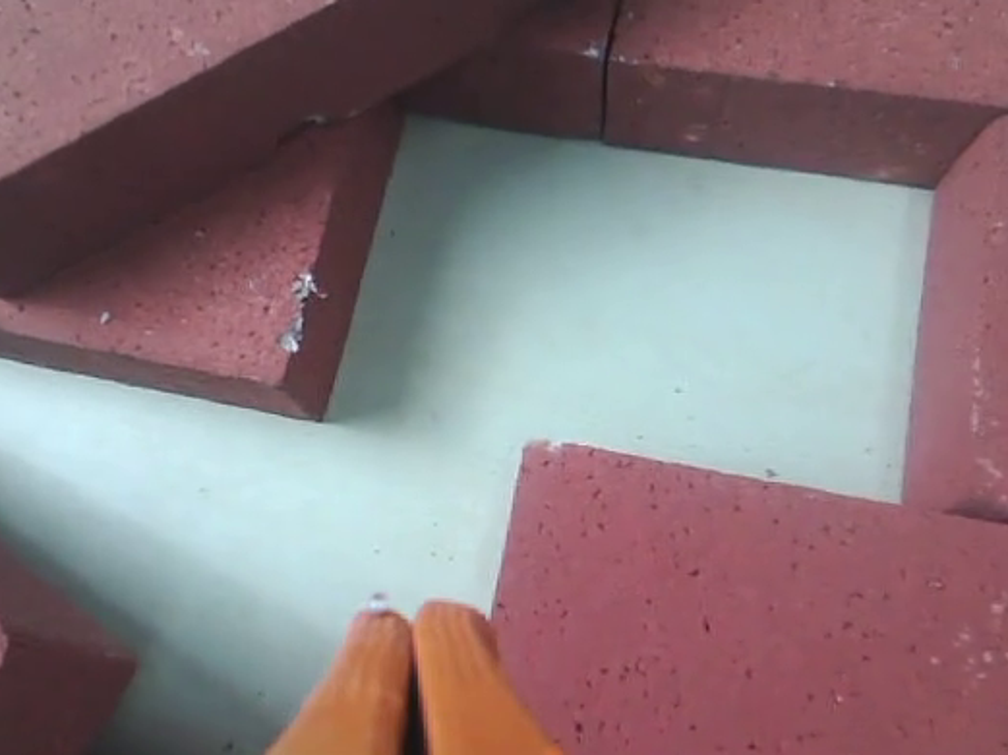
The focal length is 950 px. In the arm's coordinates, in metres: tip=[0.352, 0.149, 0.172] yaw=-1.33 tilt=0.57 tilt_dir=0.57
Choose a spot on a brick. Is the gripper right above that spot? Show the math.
Brick: at (772, 659)
Spot straight below the gripper: (514, 639)
Error right in the image ≈ 0.066 m
Error up in the image ≈ -0.003 m
Image right, in the arm's axes = (cos(yaw), sin(yaw)) = (cos(-1.33), sin(-1.33)) = (0.238, -0.971)
Image up, in the arm's axes = (-sin(yaw), cos(yaw)) = (0.971, 0.238)
Move = error right · image right + error up · image up = 0.066 · (0.238, -0.971) + (-0.003) · (0.971, 0.238) = (0.013, -0.065) m
Target = tip + move = (0.352, 0.149) + (0.013, -0.065) = (0.365, 0.084) m
Length of the move = √(0.013² + (-0.065)²) = 0.066 m
Lined up (within 0.02 m)? 0.066 ≥ 0.02, so no
